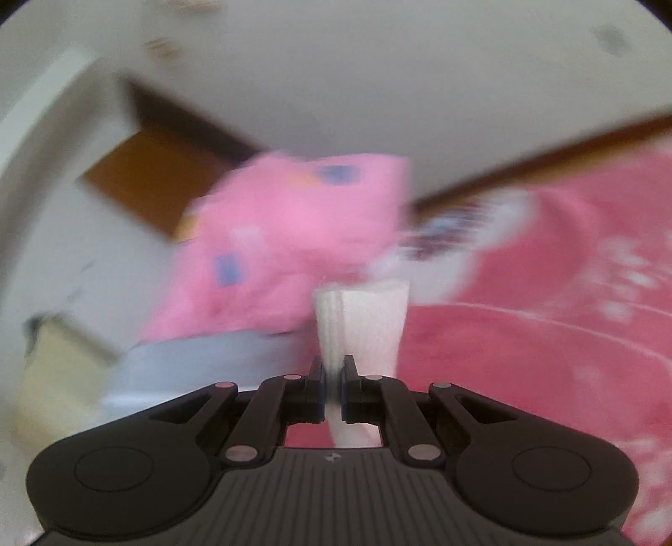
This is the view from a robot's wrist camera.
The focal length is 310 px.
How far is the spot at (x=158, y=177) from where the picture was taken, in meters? 1.939
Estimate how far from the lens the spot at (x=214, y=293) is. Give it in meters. 0.409
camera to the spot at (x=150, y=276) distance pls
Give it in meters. 2.046
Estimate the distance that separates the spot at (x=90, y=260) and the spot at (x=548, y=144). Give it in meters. 2.792
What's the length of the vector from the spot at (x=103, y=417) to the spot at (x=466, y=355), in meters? 0.476
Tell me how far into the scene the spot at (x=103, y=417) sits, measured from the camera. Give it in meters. 0.341
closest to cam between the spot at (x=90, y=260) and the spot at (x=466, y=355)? spot at (x=466, y=355)
